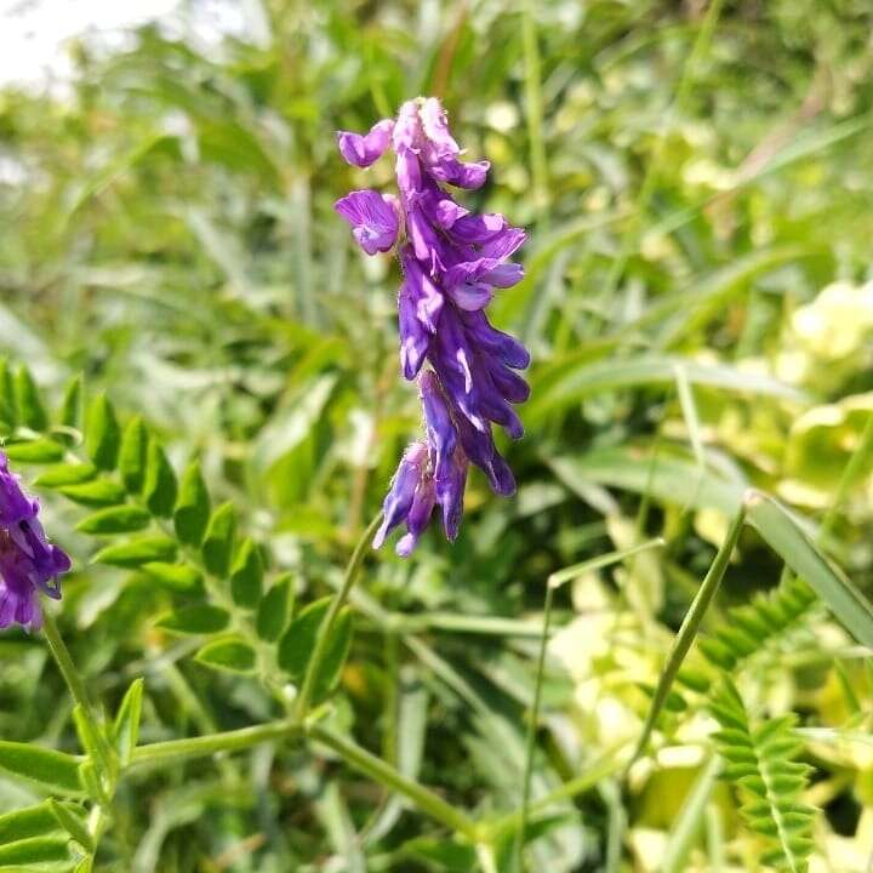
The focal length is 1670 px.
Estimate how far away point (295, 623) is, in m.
0.23
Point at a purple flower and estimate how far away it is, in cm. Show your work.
Position in the image: (443, 315)
Endpoints: (421, 97), (454, 537)
Size in the image = sqrt((454 - 421)^2 + (537 - 97)^2) = 441 px
Actual size ≈ 4.8 cm
Depth = focal length * actual size / size in the image = 1670 * 4.8 / 441 = 18.2 cm
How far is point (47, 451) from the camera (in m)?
0.24
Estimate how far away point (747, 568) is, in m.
0.31
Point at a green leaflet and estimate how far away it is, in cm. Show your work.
Position in the image: (306, 644)
Endpoints: (313, 701), (326, 597)
Size in the image = sqrt((326 - 313)^2 + (701 - 597)^2) = 105 px
Actual size ≈ 1.5 cm
Depth = focal length * actual size / size in the image = 1670 * 1.5 / 105 = 23.9 cm
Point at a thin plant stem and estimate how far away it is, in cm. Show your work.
Position in the image: (532, 729)
Endpoints: (518, 869), (552, 576)
Size in the image = sqrt((552 - 518)^2 + (869 - 576)^2) = 295 px
Actual size ≈ 4.0 cm
Depth = focal length * actual size / size in the image = 1670 * 4.0 / 295 = 22.6 cm
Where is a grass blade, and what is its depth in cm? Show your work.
Position in the image: (691, 627)
Endpoints: (628, 765), (745, 503)
Size in the image = sqrt((745 - 628)^2 + (765 - 503)^2) = 287 px
Actual size ≈ 3.4 cm
Depth = focal length * actual size / size in the image = 1670 * 3.4 / 287 = 19.8 cm
